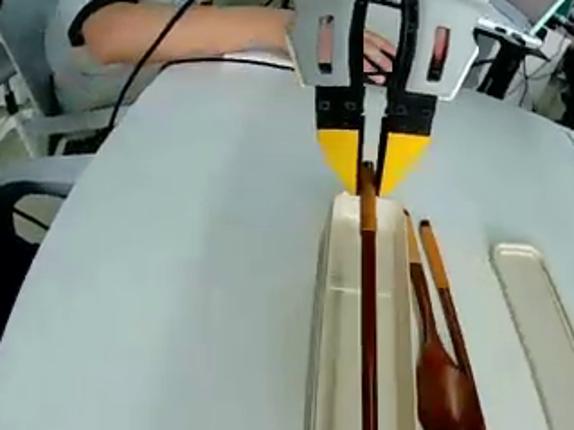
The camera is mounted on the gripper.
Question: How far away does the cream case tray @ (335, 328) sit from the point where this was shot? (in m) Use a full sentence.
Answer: From where the picture was taken, the cream case tray @ (335, 328) is about 0.208 meters away.

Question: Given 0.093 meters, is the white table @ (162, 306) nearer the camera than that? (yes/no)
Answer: no

